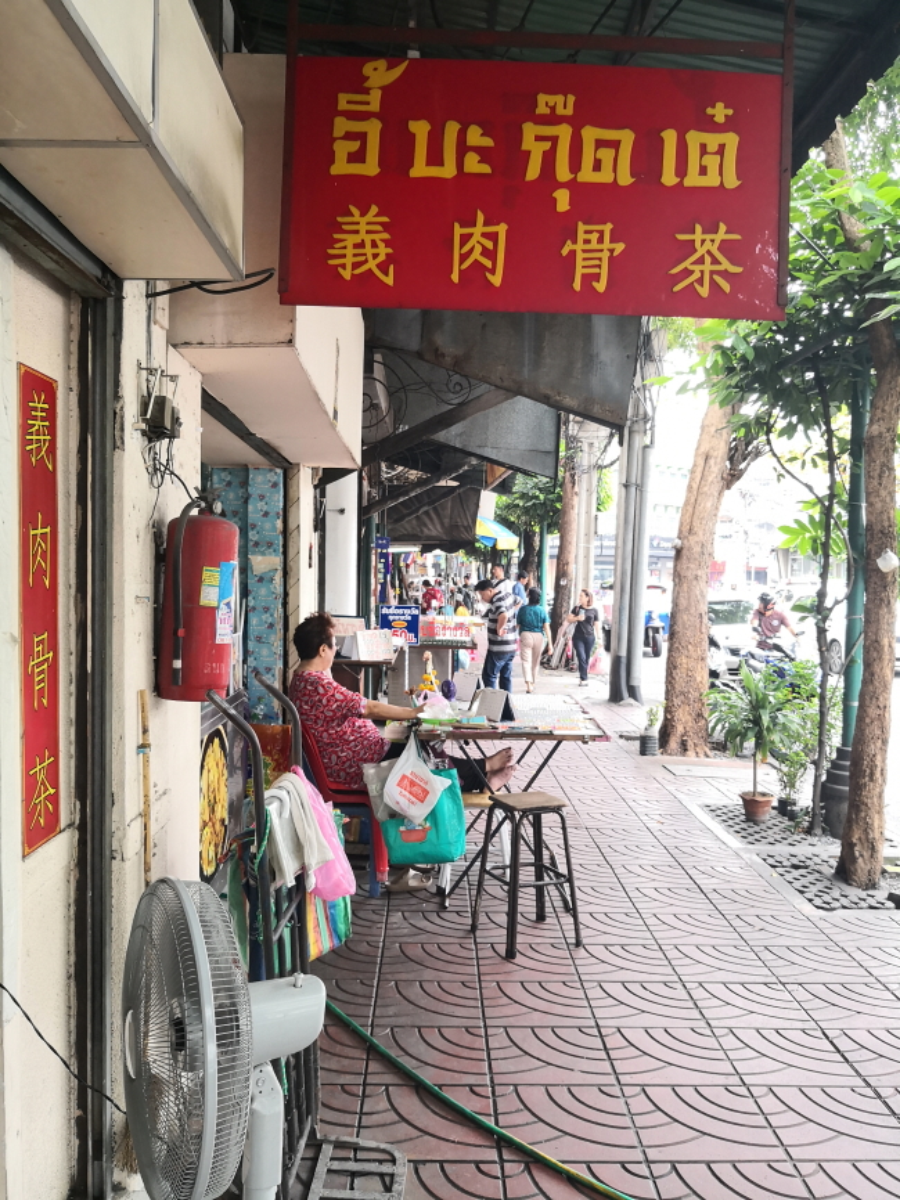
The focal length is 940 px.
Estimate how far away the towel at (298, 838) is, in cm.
242.0
